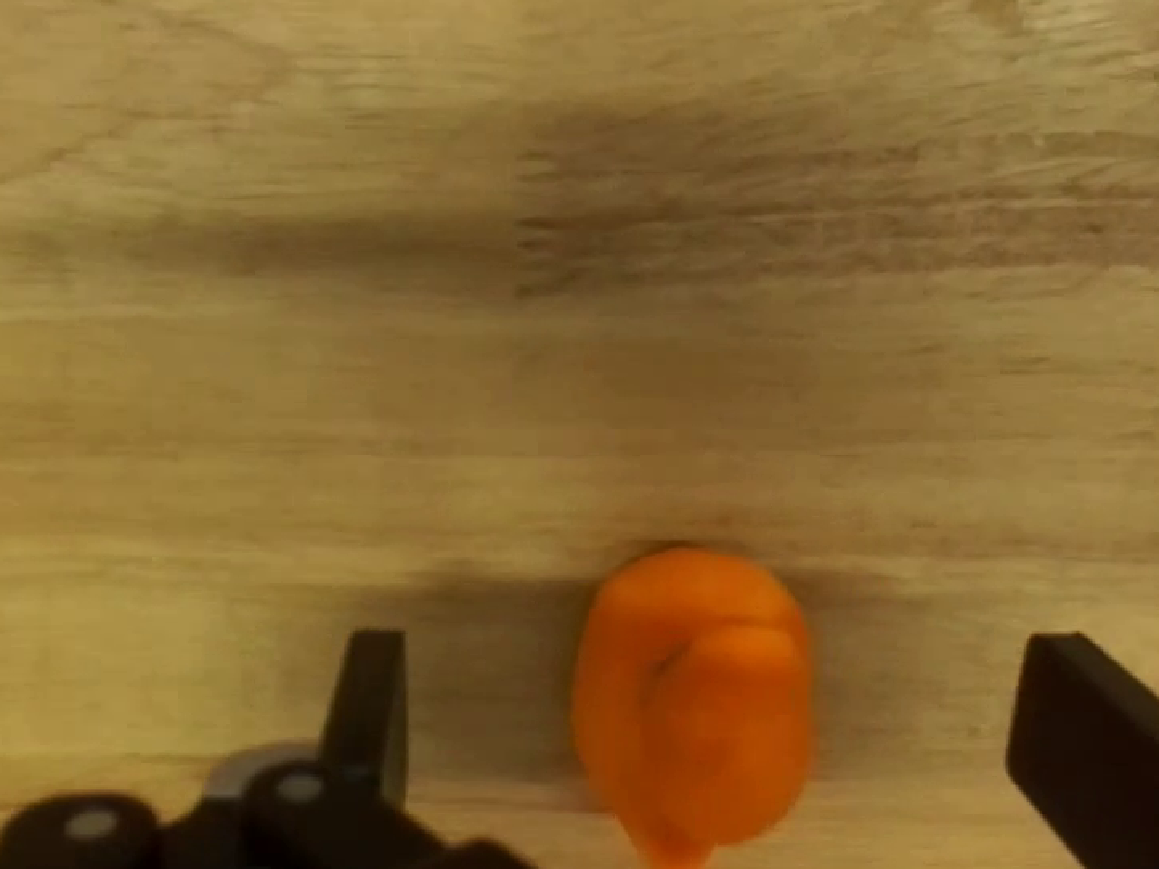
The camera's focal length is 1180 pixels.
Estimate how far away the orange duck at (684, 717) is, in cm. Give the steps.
Real size ~ 3.7 cm
Opposite edges: (572, 722), (809, 712)
Apparent size = sqrt((809 - 572)**2 + (722 - 712)**2) = 237 px
Distance from the camera = focal length * real size / apparent size = 1180 * 3.7 / 237 = 18.4 cm
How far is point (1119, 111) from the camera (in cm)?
17.9
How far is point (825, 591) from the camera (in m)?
0.20
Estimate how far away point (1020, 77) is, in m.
0.18
